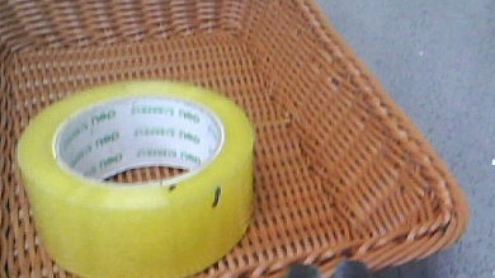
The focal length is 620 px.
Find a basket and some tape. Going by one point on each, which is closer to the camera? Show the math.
Basket: at (352, 184), depth ≈ 34.5 cm
Tape: at (109, 230), depth ≈ 27.1 cm
Depths: 27.1 < 34.5
Answer: tape
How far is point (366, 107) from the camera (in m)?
0.351
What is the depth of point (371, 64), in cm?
50.8
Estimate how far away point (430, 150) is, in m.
0.313
